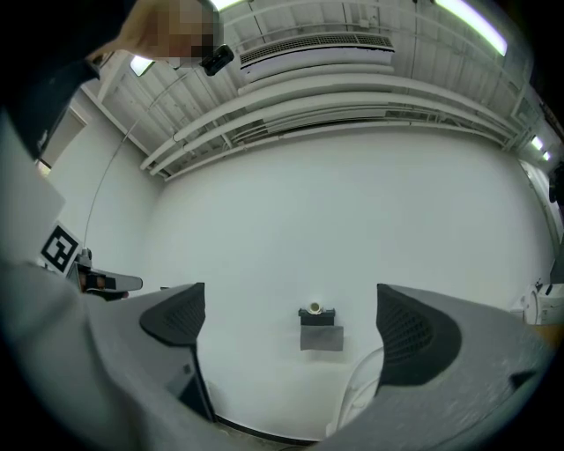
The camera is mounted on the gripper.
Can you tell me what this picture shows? It shows a fisheye view past two grey gripper fingers toward a large white wall, with exposed pipes and bright lights overhead.
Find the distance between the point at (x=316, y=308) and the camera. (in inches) Close to 20.2 in.
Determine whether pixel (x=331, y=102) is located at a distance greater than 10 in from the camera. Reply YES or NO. YES
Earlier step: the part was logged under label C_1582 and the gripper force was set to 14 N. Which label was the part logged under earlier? The part was logged under label C_1582.
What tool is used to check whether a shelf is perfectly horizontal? A spirit level
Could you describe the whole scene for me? Two grey gripper fingers with dark ridged pads reach in from the bottom, in front of a wide, plain white wall. Between them is a small dark object with a pale round part on top and a grey square below it. White pipes, a vent-like unit and bright lights run along the ceiling, and a black-and-white square marker is on the left.
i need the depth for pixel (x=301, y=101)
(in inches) Its depth is about 33.0 in.
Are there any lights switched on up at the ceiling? Yes, bright lights are on at the ceiling.
